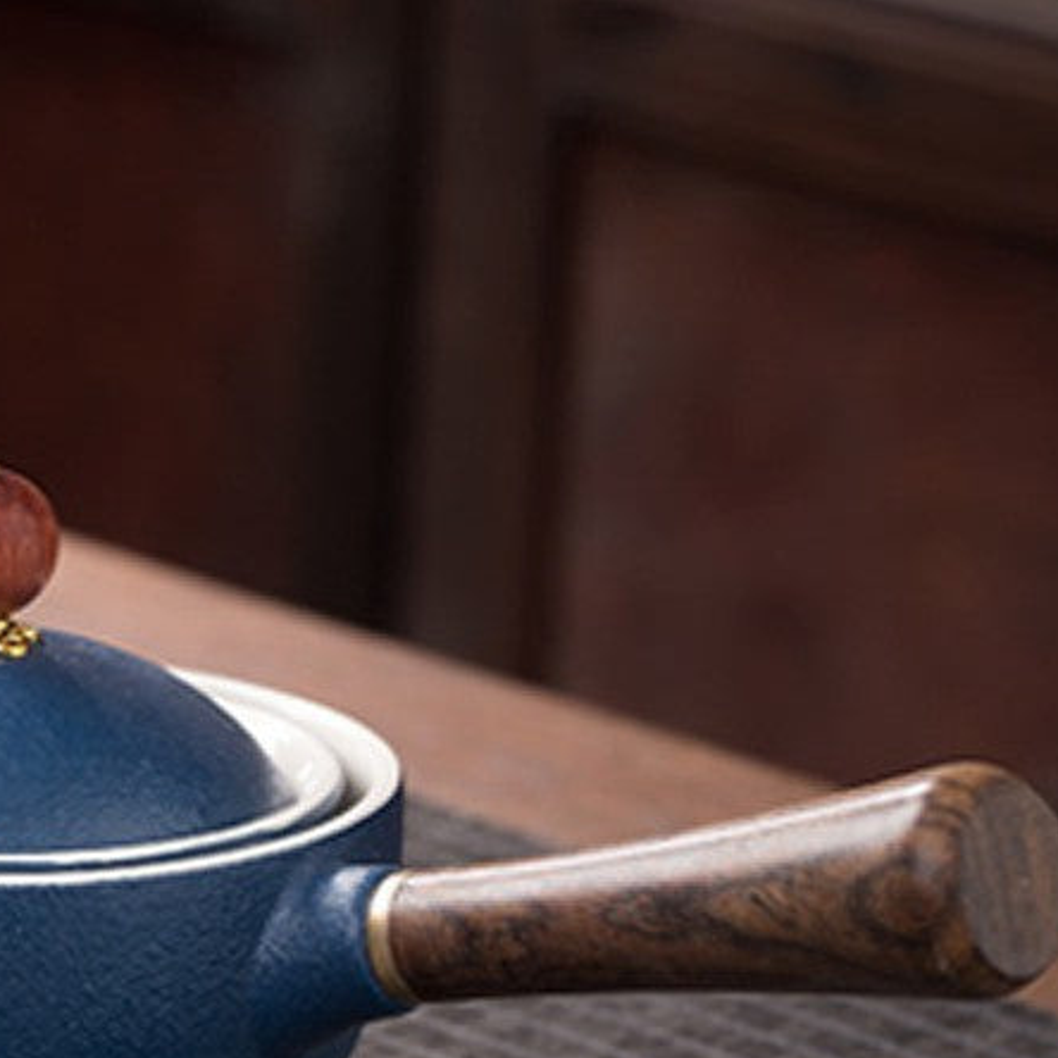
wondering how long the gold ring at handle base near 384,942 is The overall length of the gold ring at handle base near 384,942 works out to 0.5 inches.
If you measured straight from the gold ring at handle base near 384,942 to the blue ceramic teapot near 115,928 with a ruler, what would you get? The distance separating the gold ring at handle base near 384,942 and the blue ceramic teapot near 115,928 is roughly 1.2 inches.
